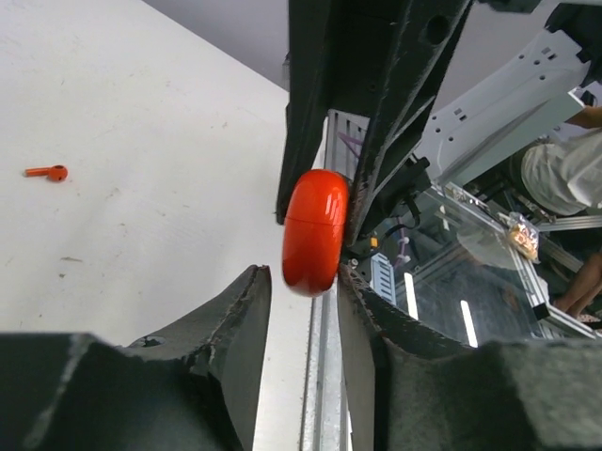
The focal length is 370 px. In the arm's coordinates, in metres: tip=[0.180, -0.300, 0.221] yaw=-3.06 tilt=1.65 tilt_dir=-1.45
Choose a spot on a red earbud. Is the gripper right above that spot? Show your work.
Red earbud: pixel (46, 173)
Spot straight below the gripper: (301, 273)
Gap right in the image: about -0.162 m
Gap up in the image: about 0.175 m
Image right, in the arm's axes = (cos(yaw), sin(yaw)) = (cos(-3.06), sin(-3.06)) = (-0.997, -0.082)
Image up, in the arm's axes = (-sin(yaw), cos(yaw)) = (0.082, -0.997)
Move = gap right * image right + gap up * image up = -0.162 * (-0.997, -0.082) + 0.175 * (0.082, -0.997) = (0.176, -0.161) m
Target = tip + move = (0.180, -0.300) + (0.176, -0.161) = (0.356, -0.461) m
Distance to move = sqrt(0.176^2 + (-0.161)^2) = 0.239 m
Lined up (within 0.02 m)? 0.239 >= 0.02, so no
